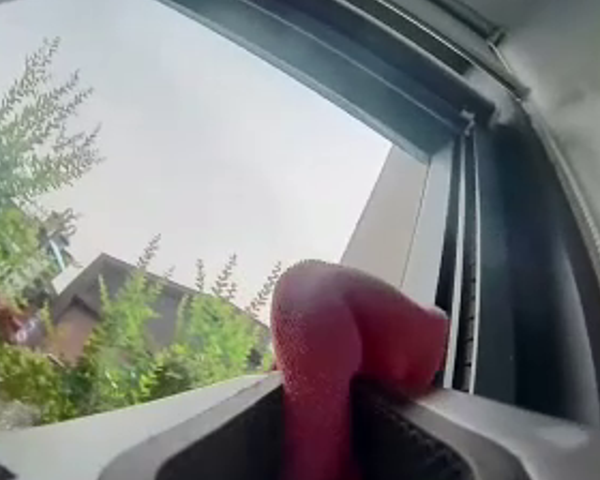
Operator: Looking at this photo, is the cloth seen at <318, 403> or the surface at <468, 112> farther from where the picture was taken?
Robot: surface at <468, 112>
Operator: camera to the surface at <506, 268> distance pls
Answer in millimetres. Leave out the unit.
Robot: 187
Operator: If I'm looking through this camera, how far away is the surface at <322, 403>? Answer in millimetres. Leave out the unit.
Robot: 92
Operator: Let me know the depth of the surface at <493, 277>. Answer in millimetres. Leave out the unit.
Robot: 180
Operator: What's the z-distance of the surface at <380, 67> from the camera? Answer in millimetres. Leave out the unit.
Robot: 350
